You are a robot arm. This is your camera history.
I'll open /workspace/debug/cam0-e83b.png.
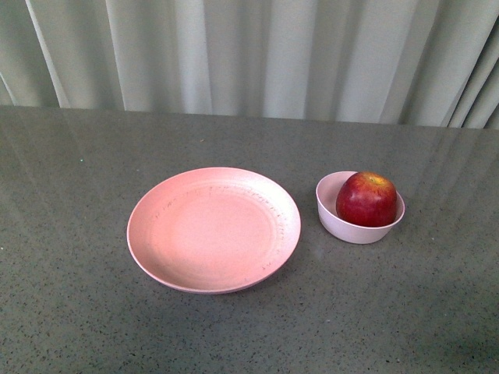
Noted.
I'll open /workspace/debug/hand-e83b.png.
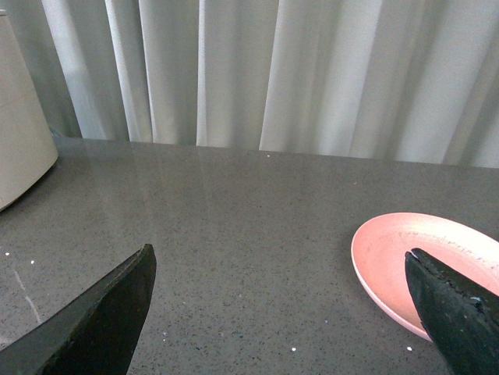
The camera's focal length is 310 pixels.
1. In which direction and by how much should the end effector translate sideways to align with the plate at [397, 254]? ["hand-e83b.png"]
right by 20.2 centimetres
